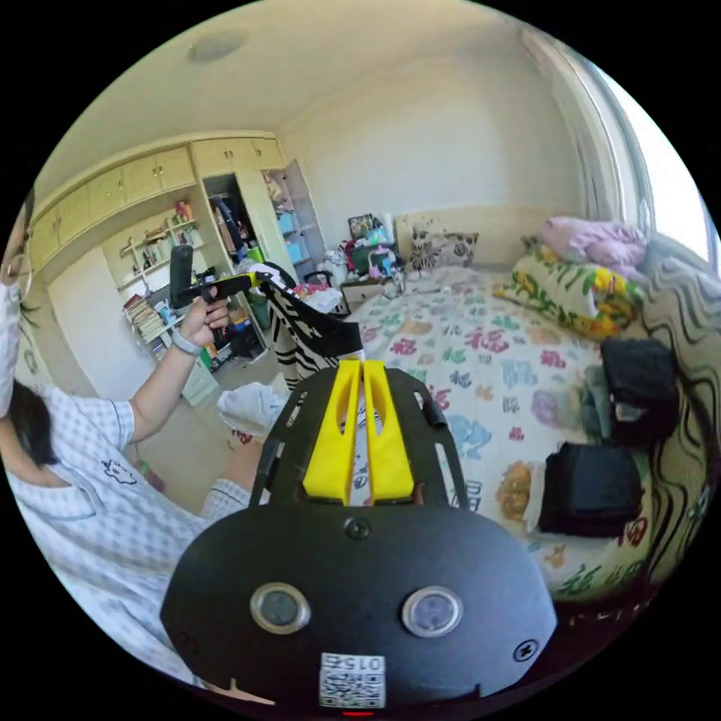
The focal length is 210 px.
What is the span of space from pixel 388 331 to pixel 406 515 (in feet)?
3.12

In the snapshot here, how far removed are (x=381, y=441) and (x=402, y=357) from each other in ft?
2.37

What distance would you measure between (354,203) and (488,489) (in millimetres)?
2403

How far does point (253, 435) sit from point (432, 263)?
5.198ft

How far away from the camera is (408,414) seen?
83mm

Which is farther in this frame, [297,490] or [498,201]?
[498,201]

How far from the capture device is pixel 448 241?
54.42 inches

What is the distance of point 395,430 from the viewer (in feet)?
0.25

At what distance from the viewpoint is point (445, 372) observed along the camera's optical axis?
25.57 inches

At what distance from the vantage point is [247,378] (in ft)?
5.72

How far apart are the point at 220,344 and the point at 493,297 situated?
8.128ft

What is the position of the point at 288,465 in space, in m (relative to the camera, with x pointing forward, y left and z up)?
(0.065, 0.025, -0.034)

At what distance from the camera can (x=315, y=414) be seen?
83 mm

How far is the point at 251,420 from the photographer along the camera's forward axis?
0.58m

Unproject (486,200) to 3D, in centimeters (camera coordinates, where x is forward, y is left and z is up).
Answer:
(121.1, -100.4, 133.6)

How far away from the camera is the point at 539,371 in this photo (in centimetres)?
53.5

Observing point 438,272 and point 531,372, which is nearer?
point 531,372

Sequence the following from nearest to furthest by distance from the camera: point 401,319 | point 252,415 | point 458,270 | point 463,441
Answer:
point 463,441, point 252,415, point 401,319, point 458,270

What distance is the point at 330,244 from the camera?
2212mm

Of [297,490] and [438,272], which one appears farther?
[438,272]

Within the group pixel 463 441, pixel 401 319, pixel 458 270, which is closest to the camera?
pixel 463 441

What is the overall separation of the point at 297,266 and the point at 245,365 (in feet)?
4.41

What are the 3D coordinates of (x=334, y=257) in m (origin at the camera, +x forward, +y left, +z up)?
(1.817, 0.255, 1.008)
